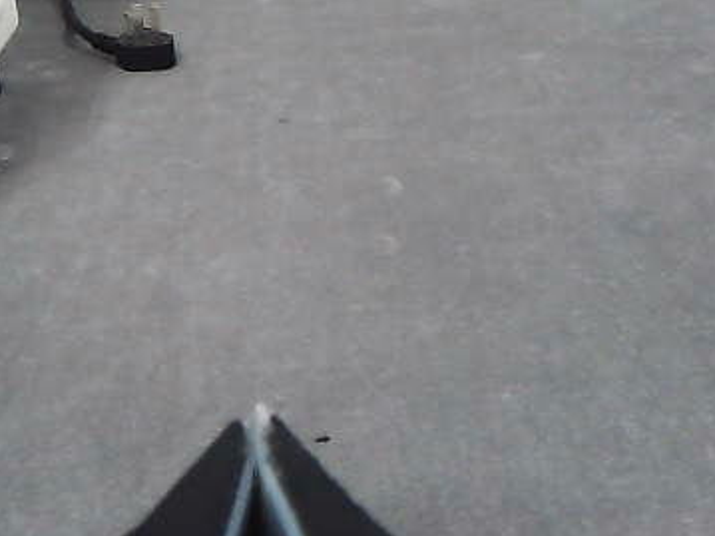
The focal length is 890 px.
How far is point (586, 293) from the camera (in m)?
0.357
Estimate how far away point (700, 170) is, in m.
0.442
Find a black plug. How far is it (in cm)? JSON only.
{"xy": [142, 48], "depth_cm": 55.6}
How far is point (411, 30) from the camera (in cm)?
61.6
